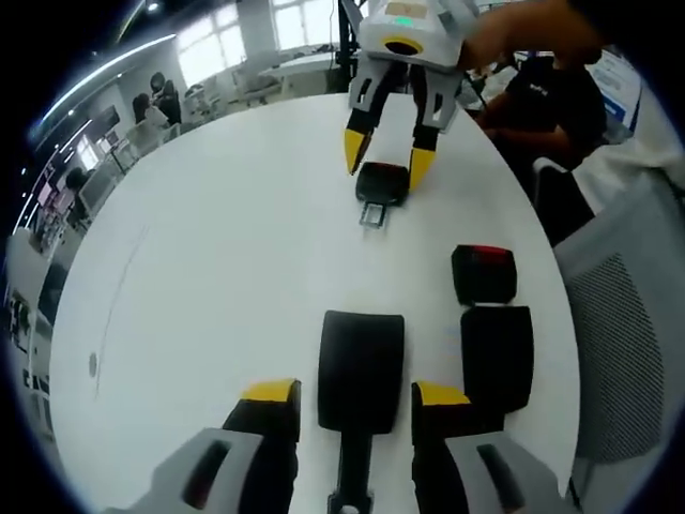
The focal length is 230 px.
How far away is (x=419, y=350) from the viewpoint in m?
0.148

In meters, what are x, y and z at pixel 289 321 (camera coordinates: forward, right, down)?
(0.163, -0.046, 0.037)

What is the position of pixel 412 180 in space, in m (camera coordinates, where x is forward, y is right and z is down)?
(0.202, 0.060, -0.088)

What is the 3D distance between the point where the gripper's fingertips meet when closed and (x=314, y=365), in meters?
0.044

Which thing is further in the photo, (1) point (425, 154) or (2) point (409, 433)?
(1) point (425, 154)

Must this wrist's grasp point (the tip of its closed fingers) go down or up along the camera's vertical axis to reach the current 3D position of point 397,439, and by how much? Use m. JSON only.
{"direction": "down", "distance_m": 0.052}

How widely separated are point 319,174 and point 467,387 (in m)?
0.254

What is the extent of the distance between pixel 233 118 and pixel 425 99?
0.506 metres

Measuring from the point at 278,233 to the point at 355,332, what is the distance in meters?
0.125

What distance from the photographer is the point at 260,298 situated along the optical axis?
0.570 feet

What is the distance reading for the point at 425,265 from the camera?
18.1cm

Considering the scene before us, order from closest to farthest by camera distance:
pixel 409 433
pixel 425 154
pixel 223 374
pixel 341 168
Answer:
1. pixel 409 433
2. pixel 223 374
3. pixel 425 154
4. pixel 341 168

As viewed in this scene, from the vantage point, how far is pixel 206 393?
134 millimetres

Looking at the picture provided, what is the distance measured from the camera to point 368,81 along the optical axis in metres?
0.161

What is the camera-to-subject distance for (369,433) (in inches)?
4.39

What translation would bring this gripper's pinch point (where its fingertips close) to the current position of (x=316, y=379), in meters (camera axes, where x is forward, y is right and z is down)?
(0.027, -0.027, 0.016)

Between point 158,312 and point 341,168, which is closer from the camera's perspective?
point 158,312

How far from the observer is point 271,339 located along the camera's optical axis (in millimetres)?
157

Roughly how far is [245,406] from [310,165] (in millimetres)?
263

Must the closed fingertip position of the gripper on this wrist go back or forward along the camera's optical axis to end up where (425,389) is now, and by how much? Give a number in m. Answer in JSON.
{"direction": "back", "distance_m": 0.023}

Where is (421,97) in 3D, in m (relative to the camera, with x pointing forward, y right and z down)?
(0.158, 0.065, -0.161)

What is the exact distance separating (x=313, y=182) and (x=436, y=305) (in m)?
0.183

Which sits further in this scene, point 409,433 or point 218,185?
point 218,185

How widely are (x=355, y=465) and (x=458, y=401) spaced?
3.24 inches

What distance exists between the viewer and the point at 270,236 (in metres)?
0.204

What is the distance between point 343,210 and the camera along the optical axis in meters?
0.215

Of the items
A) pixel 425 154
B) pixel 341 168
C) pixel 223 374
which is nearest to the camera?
pixel 223 374
